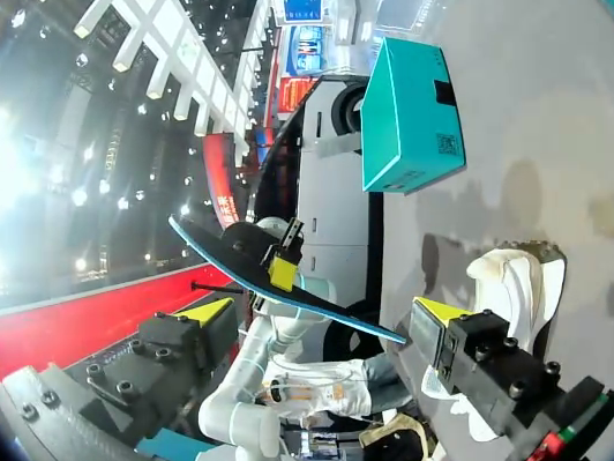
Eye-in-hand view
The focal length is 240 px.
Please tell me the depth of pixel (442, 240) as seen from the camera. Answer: around 494 millimetres
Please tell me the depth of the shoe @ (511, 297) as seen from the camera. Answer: around 173 millimetres
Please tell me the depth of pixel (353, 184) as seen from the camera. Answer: around 2705 millimetres
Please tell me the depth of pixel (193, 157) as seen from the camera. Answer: around 6655 millimetres
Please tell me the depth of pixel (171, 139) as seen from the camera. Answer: around 5766 millimetres
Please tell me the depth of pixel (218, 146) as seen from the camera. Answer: around 6555 millimetres
